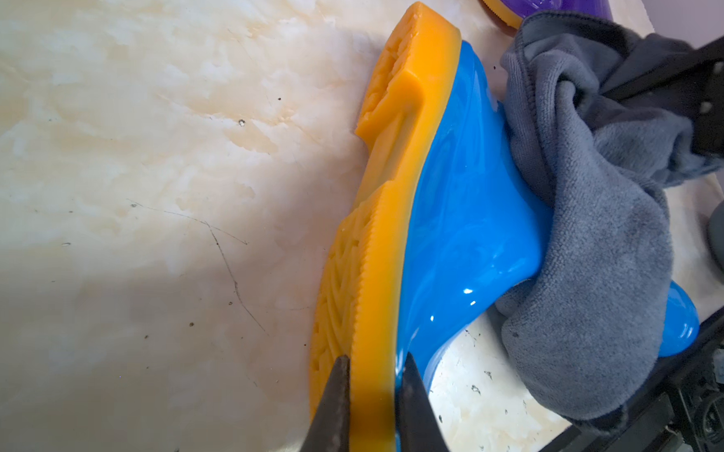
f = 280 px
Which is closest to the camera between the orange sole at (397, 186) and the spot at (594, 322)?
the orange sole at (397, 186)

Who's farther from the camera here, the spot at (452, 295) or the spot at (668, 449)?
the spot at (668, 449)

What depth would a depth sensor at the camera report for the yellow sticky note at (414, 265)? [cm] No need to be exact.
no yellow sticky note in this image

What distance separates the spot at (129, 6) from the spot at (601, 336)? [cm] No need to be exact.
30 centimetres

